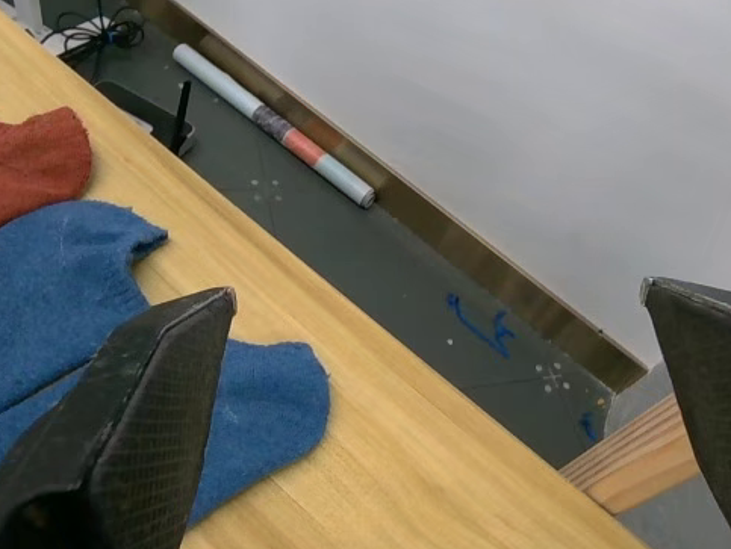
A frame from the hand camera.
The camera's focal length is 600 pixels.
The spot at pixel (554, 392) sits 1.145 meters from the camera.
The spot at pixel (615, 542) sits 0.292 meters from the camera.
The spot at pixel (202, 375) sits 0.089 meters from the camera.
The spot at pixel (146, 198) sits 0.335 meters from the camera.
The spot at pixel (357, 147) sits 1.214 meters from the camera.
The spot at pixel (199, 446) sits 0.089 meters from the camera.
